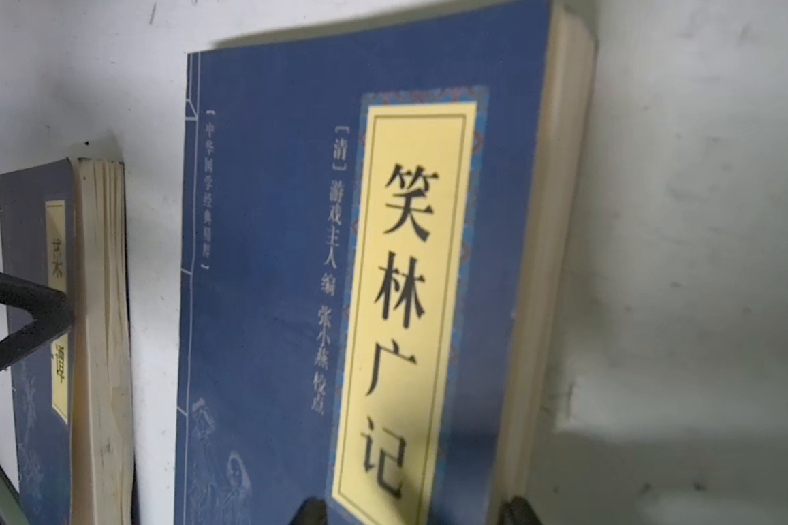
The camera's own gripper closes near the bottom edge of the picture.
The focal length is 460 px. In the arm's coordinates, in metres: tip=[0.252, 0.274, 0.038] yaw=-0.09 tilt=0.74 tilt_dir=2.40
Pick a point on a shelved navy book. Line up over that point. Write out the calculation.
Shelved navy book: pixel (381, 152)
Where the gripper would land: (415, 513)
Gap right in the picture ≈ -0.009 m
Gap up in the picture ≈ 0.071 m
Picture right, in the arm's axes = (cos(yaw), sin(yaw)) = (cos(-0.09), sin(-0.09)) = (0.996, -0.090)
Picture up, in the arm's axes = (-sin(yaw), cos(yaw)) = (0.090, 0.996)
Move = gap right * picture right + gap up * picture up = -0.009 * (0.996, -0.090) + 0.071 * (0.090, 0.996) = (-0.003, 0.072) m
Target = tip + move = (0.252, 0.274) + (-0.003, 0.072) = (0.249, 0.346) m
Length of the move = sqrt((-0.003)^2 + 0.072^2) = 0.072 m
Lined up already (within 0.02 m)? 0.072 >= 0.02, so no
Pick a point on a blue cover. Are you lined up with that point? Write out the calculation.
Blue cover: pixel (276, 99)
Where the gripper would land: (415, 513)
Gap right in the picture ≈ -0.048 m
Gap up in the picture ≈ 0.089 m
Picture right, in the arm's axes = (cos(yaw), sin(yaw)) = (cos(-0.09), sin(-0.09)) = (0.996, -0.090)
Picture up, in the arm's axes = (-sin(yaw), cos(yaw)) = (0.090, 0.996)
Move = gap right * picture right + gap up * picture up = -0.048 * (0.996, -0.090) + 0.089 * (0.090, 0.996) = (-0.040, 0.093) m
Target = tip + move = (0.252, 0.274) + (-0.040, 0.093) = (0.212, 0.367) m
Length of the move = sqrt((-0.040)^2 + 0.093^2) = 0.101 m
Lined up (within 0.02 m)? 0.101 >= 0.02, so no
